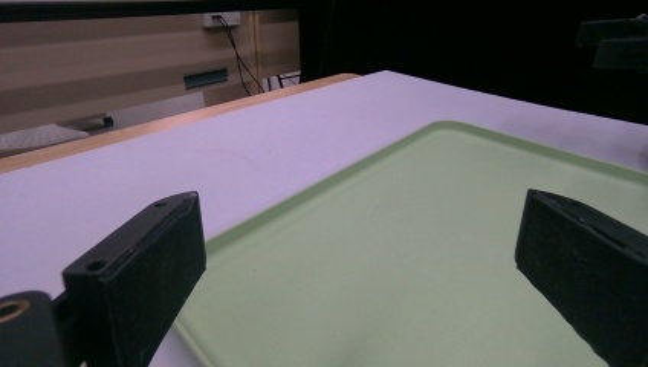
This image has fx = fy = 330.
Of the tray @ (427,253) and the point at (558,337), the more remote from the camera is the tray @ (427,253).
The z-distance from the camera to the point at (49,194) is 10.8 in.
The camera sees the point at (454,172) at a depth of 12.7 in.
